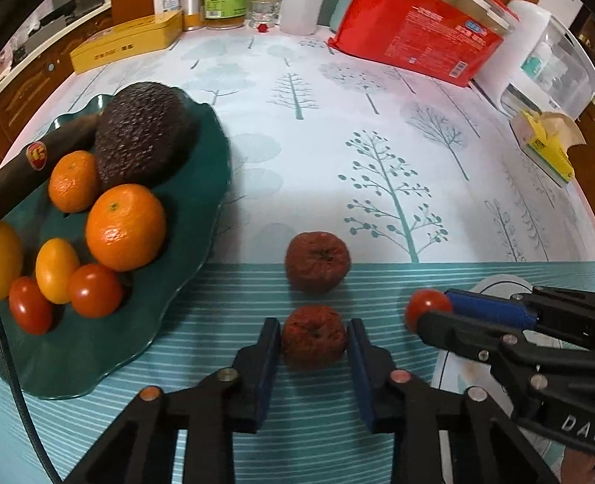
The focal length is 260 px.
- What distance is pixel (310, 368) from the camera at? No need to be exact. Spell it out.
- ten centimetres
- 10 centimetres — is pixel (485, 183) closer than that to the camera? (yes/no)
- no
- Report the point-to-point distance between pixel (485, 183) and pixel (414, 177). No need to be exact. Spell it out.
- eleven centimetres
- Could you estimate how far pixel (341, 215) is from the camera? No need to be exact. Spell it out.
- sixteen centimetres
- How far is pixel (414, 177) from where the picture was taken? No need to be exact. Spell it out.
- nineteen centimetres
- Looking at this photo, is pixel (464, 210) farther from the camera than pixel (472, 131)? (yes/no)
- no
